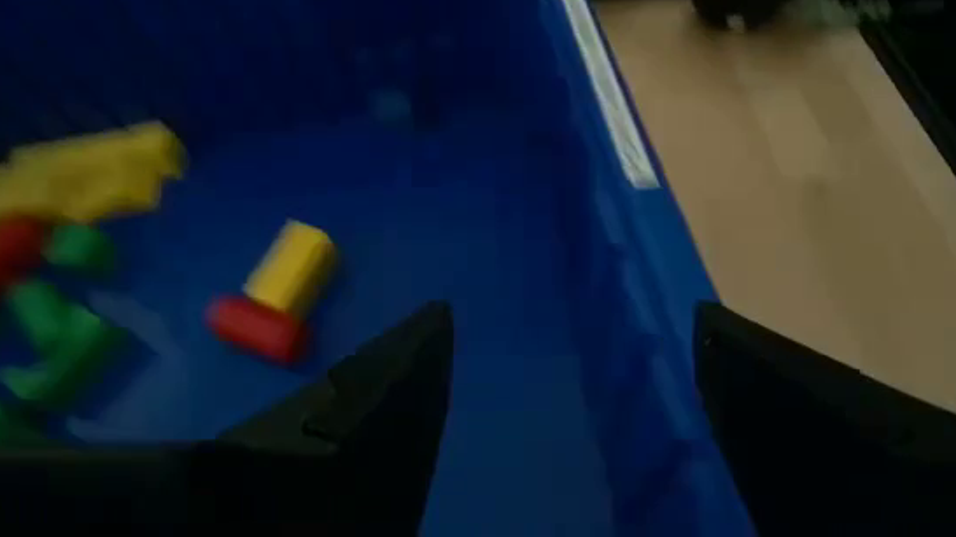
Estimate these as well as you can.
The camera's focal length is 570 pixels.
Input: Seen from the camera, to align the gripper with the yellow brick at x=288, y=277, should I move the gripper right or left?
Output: Left.
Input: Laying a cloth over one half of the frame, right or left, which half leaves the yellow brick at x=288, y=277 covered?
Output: Left.
